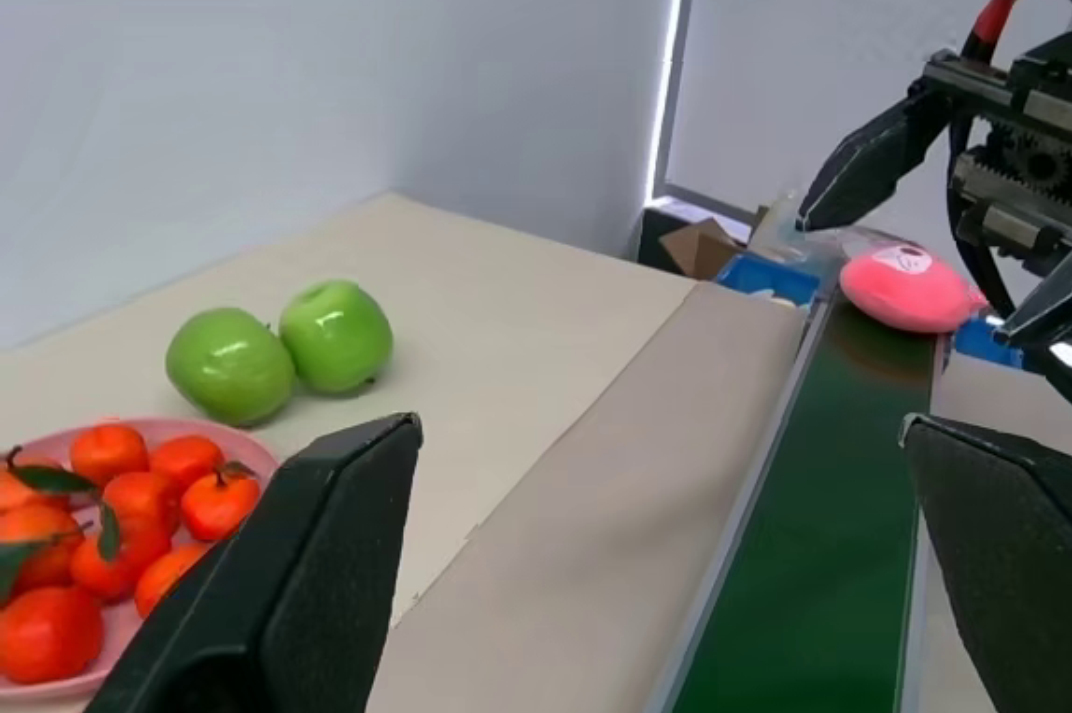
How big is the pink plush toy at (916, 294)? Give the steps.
Real size ≈ 10.3 cm
Edge pixels: (855, 258), (963, 322)
Size in pixels = sqrt((963 - 855)^2 + (322 - 258)^2) = 126 px
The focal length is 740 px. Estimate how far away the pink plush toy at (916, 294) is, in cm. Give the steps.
Depth = focal length * real size / size in pixels = 740 * 10.3 / 126 = 60.5 cm
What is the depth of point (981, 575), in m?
0.085
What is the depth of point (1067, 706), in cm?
7.0
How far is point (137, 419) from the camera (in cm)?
44.4
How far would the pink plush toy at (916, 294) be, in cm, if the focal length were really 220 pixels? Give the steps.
Depth = focal length * real size / size in pixels = 220 * 10.3 / 126 = 18.0 cm
